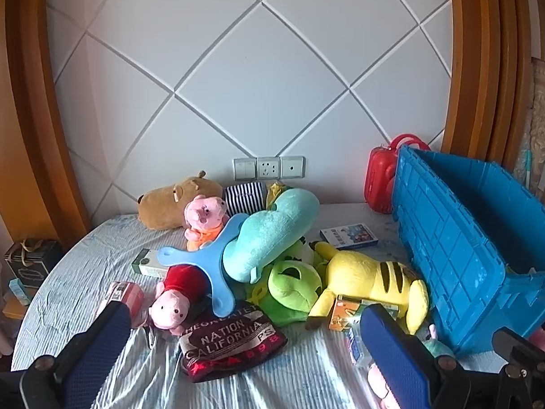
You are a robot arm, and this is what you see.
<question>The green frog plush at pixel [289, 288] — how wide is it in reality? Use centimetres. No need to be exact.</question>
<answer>12</answer>
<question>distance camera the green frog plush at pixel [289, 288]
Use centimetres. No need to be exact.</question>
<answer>57</answer>
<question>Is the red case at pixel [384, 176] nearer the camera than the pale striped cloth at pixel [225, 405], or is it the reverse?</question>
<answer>pale striped cloth</answer>
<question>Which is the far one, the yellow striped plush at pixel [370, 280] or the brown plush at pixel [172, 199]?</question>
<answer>brown plush</answer>
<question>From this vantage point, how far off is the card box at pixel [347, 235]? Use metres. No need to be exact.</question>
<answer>0.83</answer>
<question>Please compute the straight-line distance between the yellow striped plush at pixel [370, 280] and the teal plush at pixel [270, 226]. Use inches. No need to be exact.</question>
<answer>10</answer>
